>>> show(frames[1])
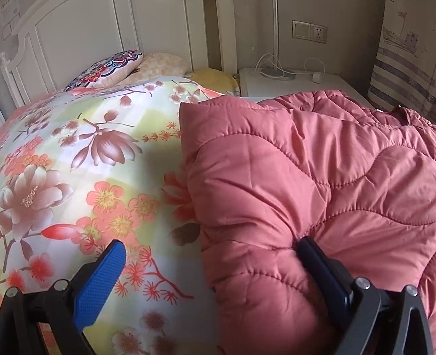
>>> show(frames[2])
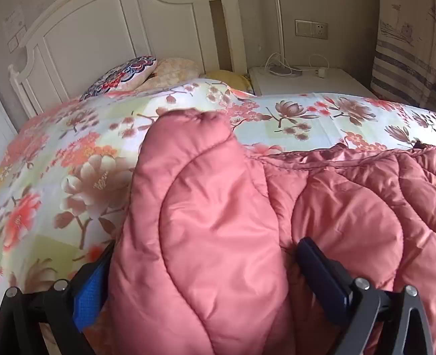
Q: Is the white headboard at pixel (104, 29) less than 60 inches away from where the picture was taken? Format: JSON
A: {"estimate": true}
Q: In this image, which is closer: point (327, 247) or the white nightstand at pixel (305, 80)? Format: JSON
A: {"estimate": "point (327, 247)"}
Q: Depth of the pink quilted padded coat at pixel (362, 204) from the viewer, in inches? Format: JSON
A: {"estimate_in": 4.2}
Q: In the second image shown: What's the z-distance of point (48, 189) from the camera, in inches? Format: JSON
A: {"estimate_in": 6.5}
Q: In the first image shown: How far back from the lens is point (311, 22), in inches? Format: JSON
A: {"estimate_in": 25.5}
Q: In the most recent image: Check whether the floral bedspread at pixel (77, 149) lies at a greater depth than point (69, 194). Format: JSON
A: {"estimate": true}
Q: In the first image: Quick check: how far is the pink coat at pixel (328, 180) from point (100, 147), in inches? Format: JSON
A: {"estimate_in": 7.6}
